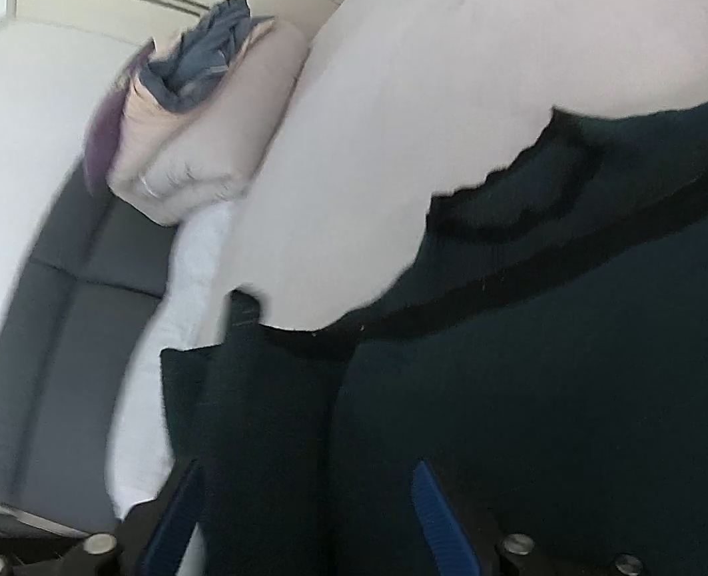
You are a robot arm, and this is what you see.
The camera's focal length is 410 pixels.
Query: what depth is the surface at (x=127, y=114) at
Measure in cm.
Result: 81.2 cm
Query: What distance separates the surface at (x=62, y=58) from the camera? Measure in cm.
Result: 155.7 cm
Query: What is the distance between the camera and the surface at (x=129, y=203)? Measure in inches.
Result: 46.0 in
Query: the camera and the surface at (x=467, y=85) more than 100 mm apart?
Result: yep
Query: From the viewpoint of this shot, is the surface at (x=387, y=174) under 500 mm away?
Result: yep
